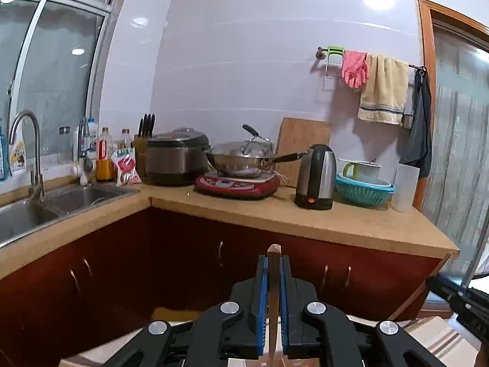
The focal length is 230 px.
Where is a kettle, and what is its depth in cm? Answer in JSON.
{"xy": [318, 166], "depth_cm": 77.4}
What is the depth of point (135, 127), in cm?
125.3
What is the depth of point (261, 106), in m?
1.175
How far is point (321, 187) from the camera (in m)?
0.802
